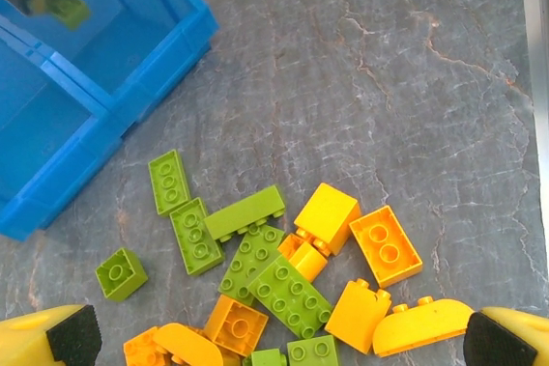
A gripper closing on the orange block @ 392,259 needs an opening of about 31 mm.
The true width of the green brick @ 231,220 is 20 mm.
The orange brick @ 234,327 has a width of 39 mm.
At its longest, the orange block @ 392,259 measures roughly 49 mm.
The length of the green brick @ 231,220 is about 63 mm.
The distance from the camera to the orange brick @ 234,327 is 267 mm.
